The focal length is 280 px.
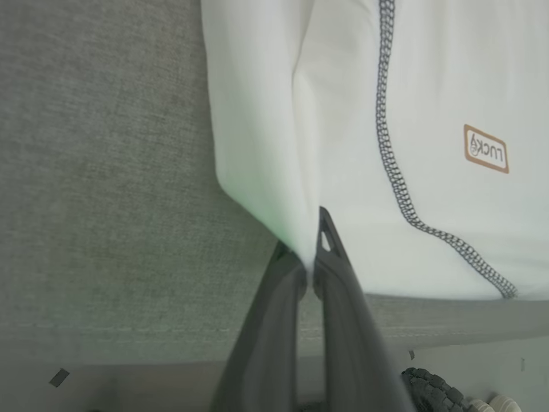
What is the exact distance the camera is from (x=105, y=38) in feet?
0.34

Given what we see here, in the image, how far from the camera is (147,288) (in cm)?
12.0

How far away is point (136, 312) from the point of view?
120 millimetres

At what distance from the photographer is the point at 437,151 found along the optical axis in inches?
6.18

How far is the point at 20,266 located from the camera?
0.341ft

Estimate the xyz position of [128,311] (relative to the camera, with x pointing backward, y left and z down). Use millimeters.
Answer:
(-119, 59, 43)

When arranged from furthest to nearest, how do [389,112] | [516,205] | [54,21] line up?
[516,205], [389,112], [54,21]

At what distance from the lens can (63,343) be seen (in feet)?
0.36

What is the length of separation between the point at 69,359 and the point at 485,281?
22.9 centimetres

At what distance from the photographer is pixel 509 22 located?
6.72 inches

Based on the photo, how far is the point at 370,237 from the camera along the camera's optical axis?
141 mm

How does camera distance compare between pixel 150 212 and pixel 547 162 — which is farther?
pixel 547 162

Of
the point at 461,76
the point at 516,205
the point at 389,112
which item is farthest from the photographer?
the point at 516,205

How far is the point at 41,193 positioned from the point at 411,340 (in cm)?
20.6

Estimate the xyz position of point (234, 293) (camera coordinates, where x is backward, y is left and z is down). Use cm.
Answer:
(-13.0, 1.8, 4.0)

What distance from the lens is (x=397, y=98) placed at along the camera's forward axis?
140 millimetres

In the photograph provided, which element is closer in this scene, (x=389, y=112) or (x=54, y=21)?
(x=54, y=21)

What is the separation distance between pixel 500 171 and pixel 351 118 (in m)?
0.13

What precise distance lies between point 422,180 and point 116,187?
0.15 meters

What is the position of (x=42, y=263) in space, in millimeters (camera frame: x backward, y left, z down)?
(-106, 84, 21)

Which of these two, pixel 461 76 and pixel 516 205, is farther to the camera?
pixel 516 205

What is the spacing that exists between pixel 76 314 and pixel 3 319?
23 millimetres

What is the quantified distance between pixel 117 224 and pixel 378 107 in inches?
5.06
